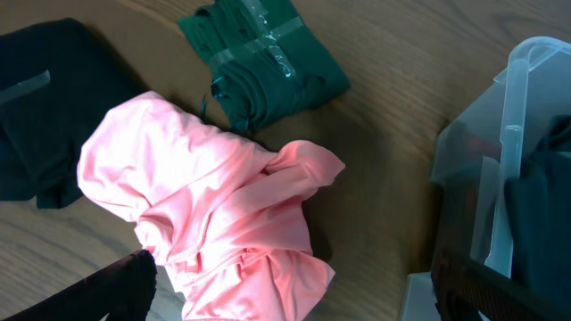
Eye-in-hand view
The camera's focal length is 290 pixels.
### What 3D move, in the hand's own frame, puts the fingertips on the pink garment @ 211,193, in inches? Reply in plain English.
Move 2.6 in left, 2.4 in down and 5.5 in forward.

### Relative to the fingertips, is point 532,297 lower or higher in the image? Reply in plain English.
In the image, point 532,297 appears lower than the fingertips.

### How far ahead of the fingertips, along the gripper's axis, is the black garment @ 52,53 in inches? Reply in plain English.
About 8.7 in.

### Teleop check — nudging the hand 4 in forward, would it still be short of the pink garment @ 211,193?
yes

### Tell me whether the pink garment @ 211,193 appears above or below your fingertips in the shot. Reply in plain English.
The pink garment @ 211,193 appears above the fingertips in the shot.

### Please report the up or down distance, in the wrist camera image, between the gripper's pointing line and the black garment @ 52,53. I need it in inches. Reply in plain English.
Approximately 1.7 in up.

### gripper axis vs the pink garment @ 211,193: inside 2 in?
no

